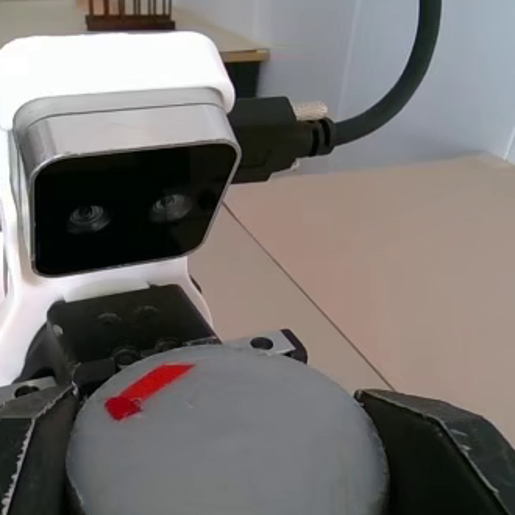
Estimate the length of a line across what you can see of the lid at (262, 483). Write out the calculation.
Physical size ≈ 4.2 cm
Opposite edges: (72, 483), (386, 483)
Size in pixels = 386 - 72 = 314 px
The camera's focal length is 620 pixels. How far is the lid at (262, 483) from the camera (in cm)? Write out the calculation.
Distance from the camera = focal length × physical size / size in pixels = 620 × 4.2 / 314 = 8.3 cm
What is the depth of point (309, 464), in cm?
8.3
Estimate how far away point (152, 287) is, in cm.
16.0
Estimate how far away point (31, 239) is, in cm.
12.8
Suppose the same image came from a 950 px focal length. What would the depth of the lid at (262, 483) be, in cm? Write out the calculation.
Distance from the camera = focal length × physical size / size in pixels = 950 × 4.2 / 314 = 12.7 cm
